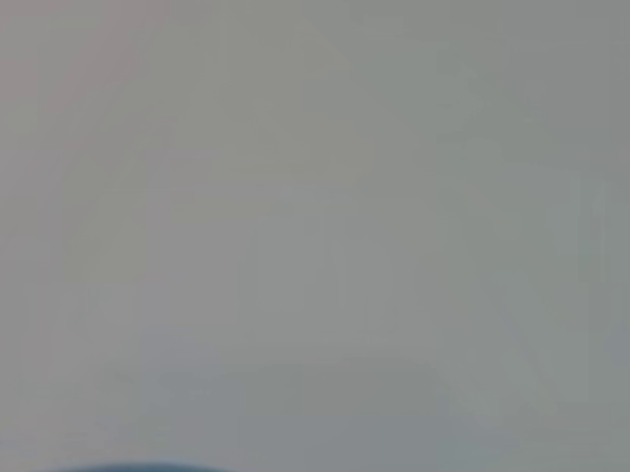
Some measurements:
[request] Not the pixel distance, the real one: how far is pixel [188, 375] from pixel [202, 439]? Tell me briefly.
[reply] About 0.9 inches.
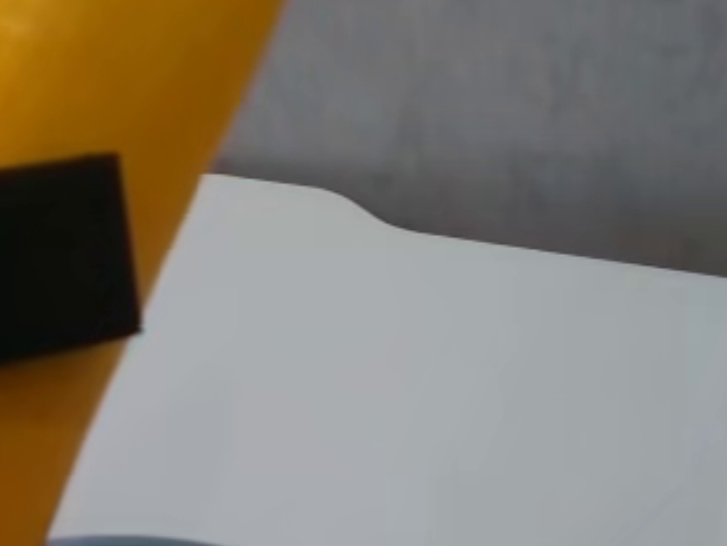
[request] Not the pixel distance, the real one: how far is pixel [375, 274] from pixel [525, 403]? Tell me briefly.
[reply] About 3.9 inches.
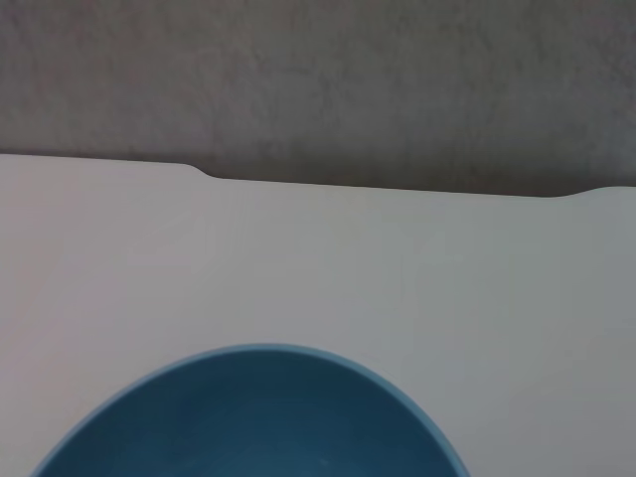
[request] Not the pixel distance, the real one: how far is pixel [569, 99] from pixel [335, 247]? Tell me briefly.
[reply] About 8.3 inches.
